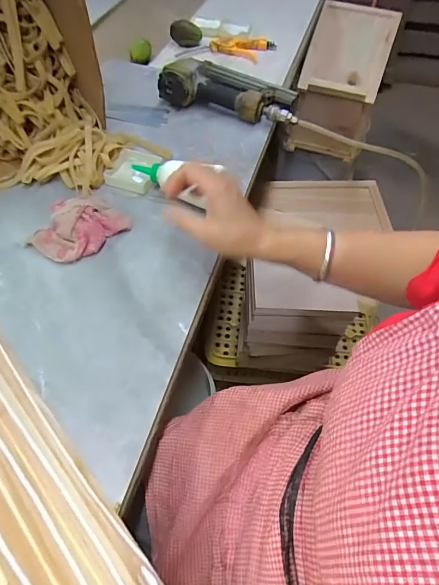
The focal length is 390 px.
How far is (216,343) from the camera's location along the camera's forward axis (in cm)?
89.5

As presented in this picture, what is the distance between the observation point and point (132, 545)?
34.7 centimetres

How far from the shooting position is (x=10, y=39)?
572mm

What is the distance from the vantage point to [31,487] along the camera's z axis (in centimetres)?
33.8

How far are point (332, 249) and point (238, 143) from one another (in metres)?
0.366

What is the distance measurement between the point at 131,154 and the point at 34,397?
0.408 meters

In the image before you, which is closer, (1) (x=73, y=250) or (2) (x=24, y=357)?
(2) (x=24, y=357)

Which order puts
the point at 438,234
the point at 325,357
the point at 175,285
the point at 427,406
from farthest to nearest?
the point at 325,357, the point at 175,285, the point at 438,234, the point at 427,406

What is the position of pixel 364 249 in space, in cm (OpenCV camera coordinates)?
(15.5, -4.6, 41.0)

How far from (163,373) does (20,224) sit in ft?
1.021

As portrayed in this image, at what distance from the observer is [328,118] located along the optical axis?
1.133 m

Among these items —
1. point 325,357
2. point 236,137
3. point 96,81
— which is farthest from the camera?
point 325,357

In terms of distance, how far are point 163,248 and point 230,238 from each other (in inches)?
5.93

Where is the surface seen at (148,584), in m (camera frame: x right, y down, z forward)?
(-0.059, 0.243, 0.324)

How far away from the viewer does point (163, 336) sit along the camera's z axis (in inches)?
18.46

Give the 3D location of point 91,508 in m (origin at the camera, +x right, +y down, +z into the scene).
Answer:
(-0.114, 0.194, 0.352)

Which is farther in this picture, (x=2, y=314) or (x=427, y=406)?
(x=2, y=314)

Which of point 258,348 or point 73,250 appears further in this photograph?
point 258,348

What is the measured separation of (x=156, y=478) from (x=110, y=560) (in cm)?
14.5

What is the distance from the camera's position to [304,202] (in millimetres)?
1161

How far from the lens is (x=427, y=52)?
198.9 centimetres

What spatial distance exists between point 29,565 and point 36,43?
665 millimetres

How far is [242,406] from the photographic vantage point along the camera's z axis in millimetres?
448
